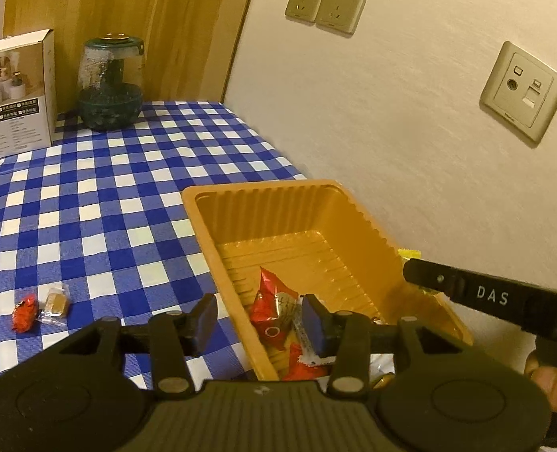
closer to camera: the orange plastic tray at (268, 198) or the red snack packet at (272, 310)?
the red snack packet

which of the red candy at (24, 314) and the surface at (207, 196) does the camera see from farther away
the surface at (207, 196)

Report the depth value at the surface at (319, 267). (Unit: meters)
approx. 0.349 m

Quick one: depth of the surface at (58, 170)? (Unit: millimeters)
approx. 335 mm

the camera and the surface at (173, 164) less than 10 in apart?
no

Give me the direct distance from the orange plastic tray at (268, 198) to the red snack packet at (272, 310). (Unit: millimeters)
approx. 138 mm

